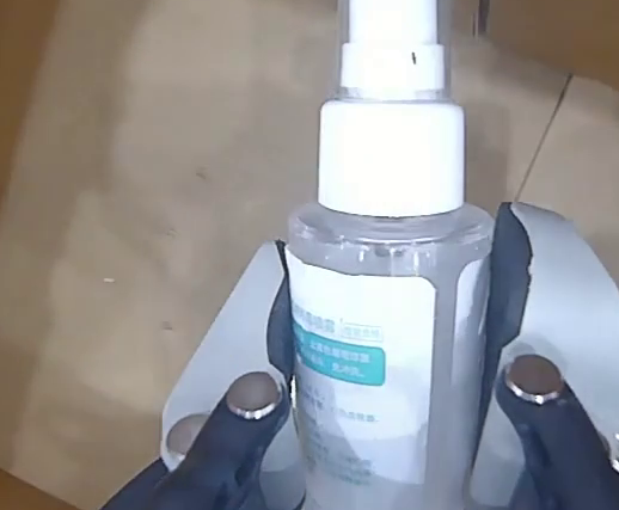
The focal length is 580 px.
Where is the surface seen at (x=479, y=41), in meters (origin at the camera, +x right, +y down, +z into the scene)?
(0.053, -0.069, 0.179)

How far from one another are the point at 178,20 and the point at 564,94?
134 millimetres

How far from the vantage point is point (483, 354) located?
10.5 cm

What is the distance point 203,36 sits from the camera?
8.09 inches

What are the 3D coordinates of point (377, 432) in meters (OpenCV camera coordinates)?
(0.011, 0.032, 0.101)

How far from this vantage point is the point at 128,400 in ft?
0.760

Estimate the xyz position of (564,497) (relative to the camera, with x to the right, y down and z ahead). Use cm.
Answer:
(3.1, 3.1, 6.7)

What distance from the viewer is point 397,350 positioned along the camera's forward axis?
9.6cm

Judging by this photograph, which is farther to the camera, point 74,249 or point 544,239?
point 74,249

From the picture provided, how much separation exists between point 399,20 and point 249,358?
61mm

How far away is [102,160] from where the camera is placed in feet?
0.728

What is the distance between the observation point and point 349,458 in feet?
0.343

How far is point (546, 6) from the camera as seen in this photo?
127 mm

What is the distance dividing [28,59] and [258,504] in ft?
0.651

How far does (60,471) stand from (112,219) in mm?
106

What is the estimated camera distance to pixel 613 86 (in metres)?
0.165

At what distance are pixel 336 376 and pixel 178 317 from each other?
132 millimetres

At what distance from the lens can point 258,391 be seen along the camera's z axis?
90 mm

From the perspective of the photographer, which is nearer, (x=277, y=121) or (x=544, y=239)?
(x=544, y=239)

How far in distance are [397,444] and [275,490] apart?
0.023 m

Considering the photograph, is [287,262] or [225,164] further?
[225,164]
